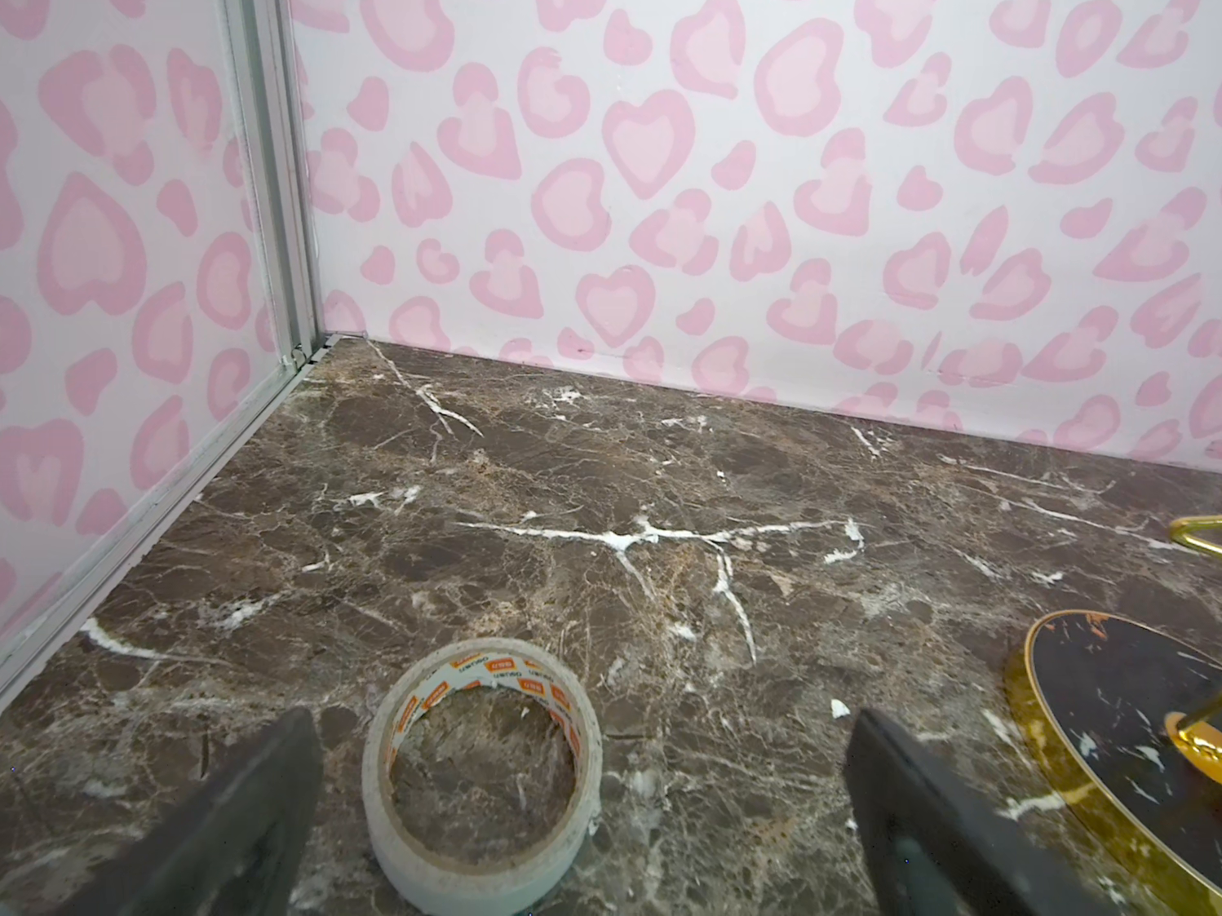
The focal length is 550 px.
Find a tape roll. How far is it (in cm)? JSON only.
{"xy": [449, 887], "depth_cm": 18.1}
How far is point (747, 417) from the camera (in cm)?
48.9
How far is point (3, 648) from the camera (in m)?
0.29
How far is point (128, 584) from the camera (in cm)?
27.6
